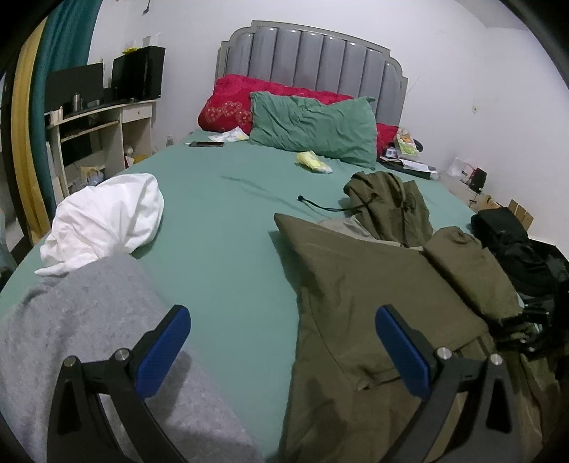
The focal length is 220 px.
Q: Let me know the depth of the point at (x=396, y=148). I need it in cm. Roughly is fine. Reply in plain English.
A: Approximately 112 cm.
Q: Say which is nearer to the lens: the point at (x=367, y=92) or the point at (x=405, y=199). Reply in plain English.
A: The point at (x=405, y=199) is in front.
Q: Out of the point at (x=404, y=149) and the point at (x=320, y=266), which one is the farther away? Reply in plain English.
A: The point at (x=404, y=149) is further away.
